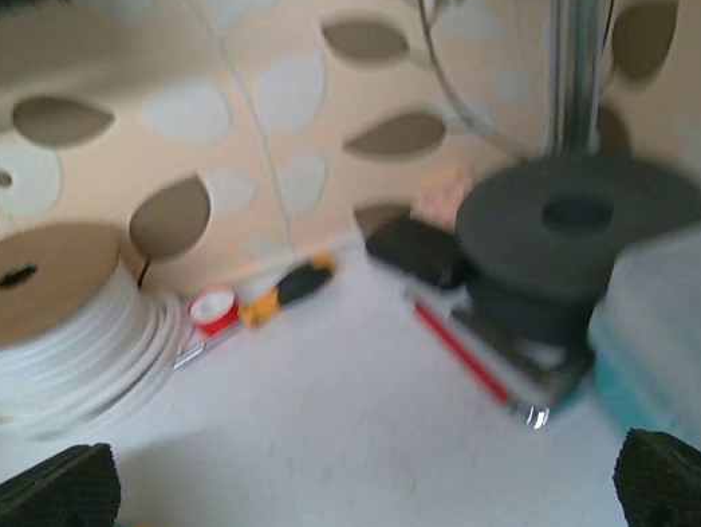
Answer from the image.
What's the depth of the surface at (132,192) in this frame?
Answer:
20.6 inches
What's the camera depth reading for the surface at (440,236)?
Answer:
19.6 inches
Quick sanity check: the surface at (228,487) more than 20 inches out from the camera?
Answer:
no
